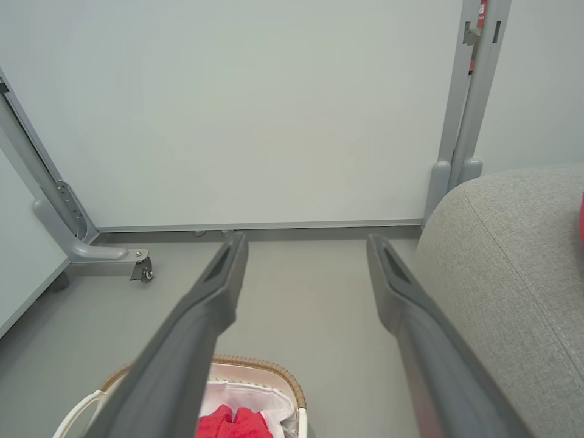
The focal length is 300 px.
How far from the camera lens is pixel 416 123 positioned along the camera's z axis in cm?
61.0

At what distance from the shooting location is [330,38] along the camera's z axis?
21.25 inches

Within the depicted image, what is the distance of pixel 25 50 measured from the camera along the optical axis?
601 mm

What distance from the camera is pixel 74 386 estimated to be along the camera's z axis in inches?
22.49

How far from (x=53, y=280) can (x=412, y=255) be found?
0.89 meters

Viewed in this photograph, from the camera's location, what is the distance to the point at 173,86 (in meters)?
0.62

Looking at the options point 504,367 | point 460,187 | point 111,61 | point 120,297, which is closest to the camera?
point 504,367

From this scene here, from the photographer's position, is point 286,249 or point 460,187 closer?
point 460,187

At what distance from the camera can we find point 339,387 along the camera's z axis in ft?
1.69

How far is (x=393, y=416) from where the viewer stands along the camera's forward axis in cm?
46.7

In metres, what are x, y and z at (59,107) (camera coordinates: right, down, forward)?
(-0.531, -0.254, 0.672)

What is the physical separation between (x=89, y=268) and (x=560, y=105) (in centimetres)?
120.7

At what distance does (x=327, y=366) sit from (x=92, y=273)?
0.70 meters

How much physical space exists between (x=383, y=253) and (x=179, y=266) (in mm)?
803

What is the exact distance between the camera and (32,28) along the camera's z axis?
0.57 m

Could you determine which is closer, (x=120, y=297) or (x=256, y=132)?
(x=256, y=132)

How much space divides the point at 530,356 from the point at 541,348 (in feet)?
0.04

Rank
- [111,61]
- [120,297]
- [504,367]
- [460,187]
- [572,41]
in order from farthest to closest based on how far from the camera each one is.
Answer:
[120,297] > [111,61] > [572,41] > [460,187] > [504,367]

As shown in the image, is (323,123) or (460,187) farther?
(323,123)

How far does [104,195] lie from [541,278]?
91.9 cm

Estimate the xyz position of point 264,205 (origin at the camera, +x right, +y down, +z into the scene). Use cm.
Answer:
(-6.8, -3.3, 76.9)

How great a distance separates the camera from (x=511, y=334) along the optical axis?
0.810 ft

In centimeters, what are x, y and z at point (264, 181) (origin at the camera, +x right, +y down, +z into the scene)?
(-6.6, -9.1, 72.8)
